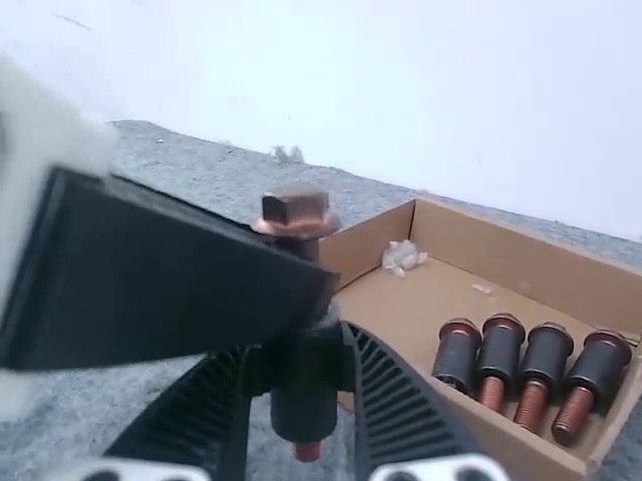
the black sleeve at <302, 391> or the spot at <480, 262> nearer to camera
the black sleeve at <302, 391>
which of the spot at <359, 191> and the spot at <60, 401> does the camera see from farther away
the spot at <359, 191>
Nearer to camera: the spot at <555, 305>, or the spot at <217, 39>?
the spot at <555, 305>
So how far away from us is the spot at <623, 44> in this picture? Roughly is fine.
about 33 cm
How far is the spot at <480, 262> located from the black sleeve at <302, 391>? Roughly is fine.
about 22 cm
